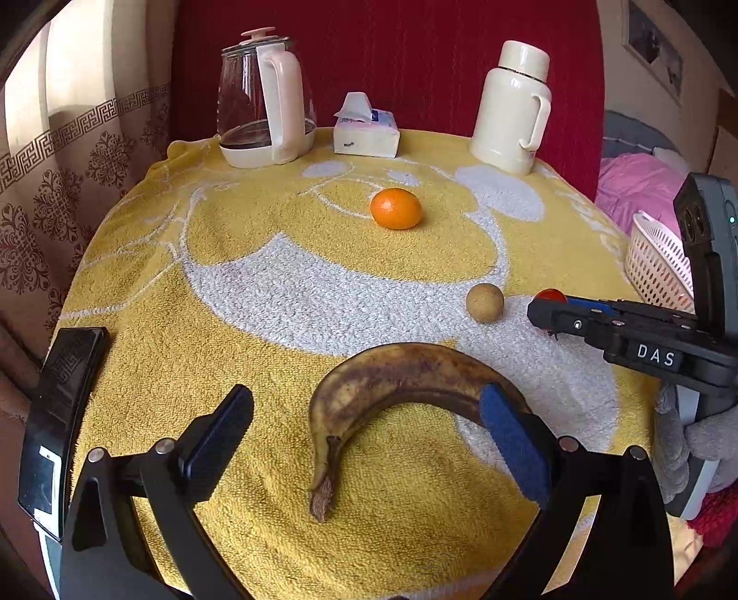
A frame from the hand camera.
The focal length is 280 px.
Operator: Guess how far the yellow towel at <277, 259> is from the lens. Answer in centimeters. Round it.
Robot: 22 centimeters
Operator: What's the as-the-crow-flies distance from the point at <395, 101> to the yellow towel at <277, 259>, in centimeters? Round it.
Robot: 83 centimeters
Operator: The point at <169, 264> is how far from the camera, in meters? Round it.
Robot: 0.20 meters
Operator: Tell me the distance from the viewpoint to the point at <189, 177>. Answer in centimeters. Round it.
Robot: 32 centimeters
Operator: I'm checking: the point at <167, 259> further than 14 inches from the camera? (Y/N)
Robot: N
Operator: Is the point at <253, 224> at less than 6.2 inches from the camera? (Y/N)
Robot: N
